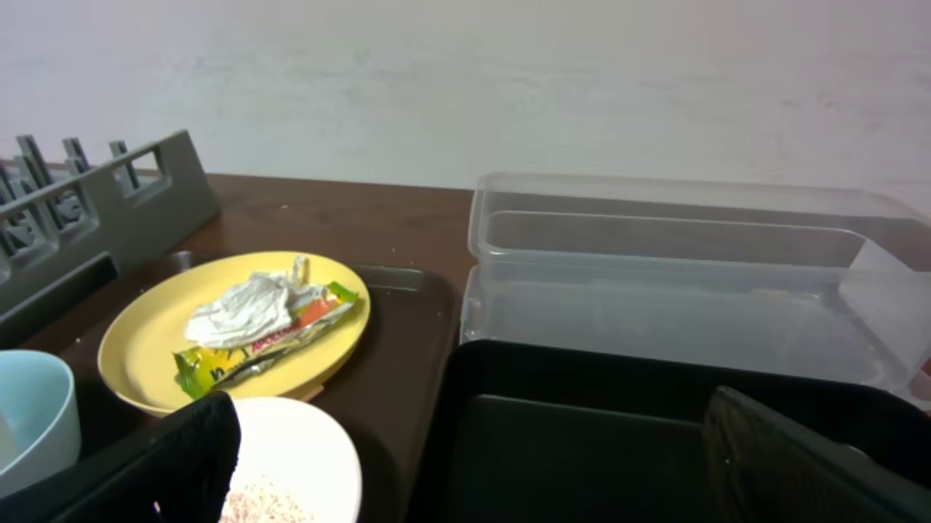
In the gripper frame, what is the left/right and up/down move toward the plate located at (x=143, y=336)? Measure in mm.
The sideways and vertical offset from the gripper's axis to the plate located at (x=143, y=336) is 239 mm left and 127 mm down.

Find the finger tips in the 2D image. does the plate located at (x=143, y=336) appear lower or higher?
In the 2D image, the plate located at (x=143, y=336) appears higher than the finger tips.

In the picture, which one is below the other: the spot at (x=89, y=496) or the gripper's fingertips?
In the picture, the spot at (x=89, y=496) is below the gripper's fingertips.

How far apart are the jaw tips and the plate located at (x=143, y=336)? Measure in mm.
The distance from the fingertips to the plate located at (x=143, y=336) is 350 mm.

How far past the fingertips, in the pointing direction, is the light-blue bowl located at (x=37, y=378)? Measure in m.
Ignoring sideways offset, the light-blue bowl located at (x=37, y=378) is ahead of the fingertips along the gripper's pointing direction by 0.144 m.

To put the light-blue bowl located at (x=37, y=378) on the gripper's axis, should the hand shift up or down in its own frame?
In the tool frame, the vertical direction toward the light-blue bowl located at (x=37, y=378) is down.

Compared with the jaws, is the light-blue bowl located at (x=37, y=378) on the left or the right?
Relative to the gripper, the light-blue bowl located at (x=37, y=378) is on the left.

